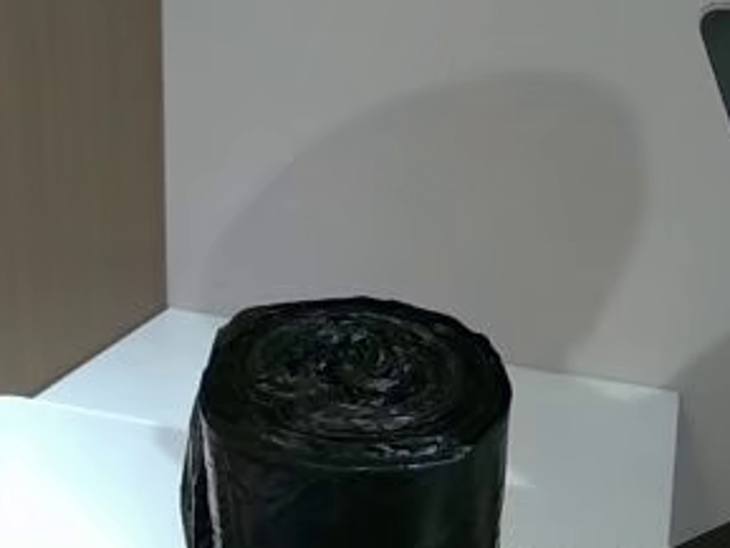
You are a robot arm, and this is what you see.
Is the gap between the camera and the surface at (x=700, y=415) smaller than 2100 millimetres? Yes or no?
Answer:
Yes.
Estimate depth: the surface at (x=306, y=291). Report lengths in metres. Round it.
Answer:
About 0.95 metres.
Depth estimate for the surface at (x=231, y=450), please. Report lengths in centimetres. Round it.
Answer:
About 14 centimetres.
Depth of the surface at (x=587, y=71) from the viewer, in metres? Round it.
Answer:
About 0.81 metres.
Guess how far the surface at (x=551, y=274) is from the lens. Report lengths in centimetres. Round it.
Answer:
About 87 centimetres.
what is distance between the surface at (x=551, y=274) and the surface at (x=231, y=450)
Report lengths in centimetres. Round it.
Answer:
About 76 centimetres.
